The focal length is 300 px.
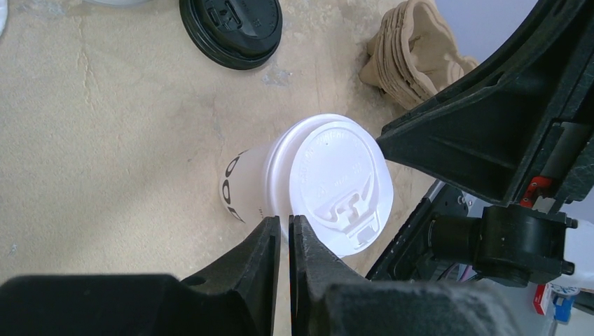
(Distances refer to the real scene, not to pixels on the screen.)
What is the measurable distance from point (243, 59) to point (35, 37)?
136mm

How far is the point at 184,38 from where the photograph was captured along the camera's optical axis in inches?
9.55

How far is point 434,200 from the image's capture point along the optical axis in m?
0.442

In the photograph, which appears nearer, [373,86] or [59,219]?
[59,219]

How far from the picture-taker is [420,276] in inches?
15.88

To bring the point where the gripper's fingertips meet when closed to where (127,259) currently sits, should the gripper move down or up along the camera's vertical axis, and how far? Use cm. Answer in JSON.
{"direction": "down", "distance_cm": 3.8}

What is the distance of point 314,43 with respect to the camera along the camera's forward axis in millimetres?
325

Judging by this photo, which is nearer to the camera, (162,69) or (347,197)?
(347,197)

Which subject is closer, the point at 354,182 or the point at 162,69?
the point at 354,182

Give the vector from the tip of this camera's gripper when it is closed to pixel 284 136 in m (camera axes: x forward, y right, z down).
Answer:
(0.016, -0.002, -0.043)

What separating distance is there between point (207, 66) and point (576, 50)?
0.235 metres

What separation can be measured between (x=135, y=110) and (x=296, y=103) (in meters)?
0.148

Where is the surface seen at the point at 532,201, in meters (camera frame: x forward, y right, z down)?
(0.149, 0.115, 0.016)

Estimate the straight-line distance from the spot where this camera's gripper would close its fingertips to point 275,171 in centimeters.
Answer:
2.7

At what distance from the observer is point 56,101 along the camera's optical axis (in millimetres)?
192

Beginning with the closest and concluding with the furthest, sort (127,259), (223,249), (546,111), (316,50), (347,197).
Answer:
(546,111), (347,197), (127,259), (223,249), (316,50)

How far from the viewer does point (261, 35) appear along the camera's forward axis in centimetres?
26.0

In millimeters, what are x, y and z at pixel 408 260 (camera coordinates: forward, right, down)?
(392, 139, 116)

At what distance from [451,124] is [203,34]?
192 millimetres

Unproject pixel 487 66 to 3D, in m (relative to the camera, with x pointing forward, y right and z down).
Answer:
(0.155, 0.097, -0.054)

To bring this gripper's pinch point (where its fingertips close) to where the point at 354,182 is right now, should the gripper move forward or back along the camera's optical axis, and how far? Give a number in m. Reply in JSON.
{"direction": "forward", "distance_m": 0.030}

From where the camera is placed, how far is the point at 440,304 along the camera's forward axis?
0.031 meters

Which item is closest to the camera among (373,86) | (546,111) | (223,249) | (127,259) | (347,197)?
(546,111)

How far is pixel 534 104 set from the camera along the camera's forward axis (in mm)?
136

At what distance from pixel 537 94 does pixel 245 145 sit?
0.685 feet

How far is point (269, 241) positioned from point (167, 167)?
0.156 m

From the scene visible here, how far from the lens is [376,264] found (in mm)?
372
